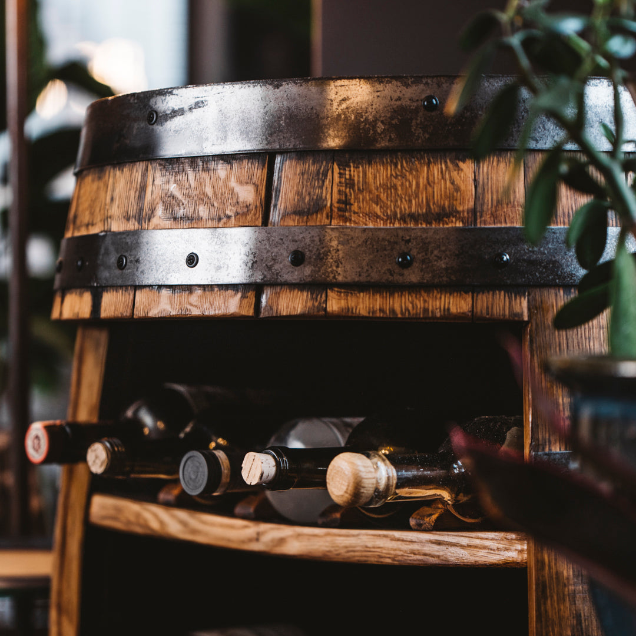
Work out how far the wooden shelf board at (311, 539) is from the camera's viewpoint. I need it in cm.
~78.4 centimeters.

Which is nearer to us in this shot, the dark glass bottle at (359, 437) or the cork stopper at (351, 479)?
The cork stopper.

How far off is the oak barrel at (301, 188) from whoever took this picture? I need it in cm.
~78.2 centimeters.

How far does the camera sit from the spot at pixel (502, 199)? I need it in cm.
~76.4 centimeters.

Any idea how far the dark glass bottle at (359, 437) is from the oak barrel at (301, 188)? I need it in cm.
~20.9 centimeters.

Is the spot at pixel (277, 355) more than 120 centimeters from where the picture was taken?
Nope.

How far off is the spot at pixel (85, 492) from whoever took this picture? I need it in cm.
~96.3 centimeters.

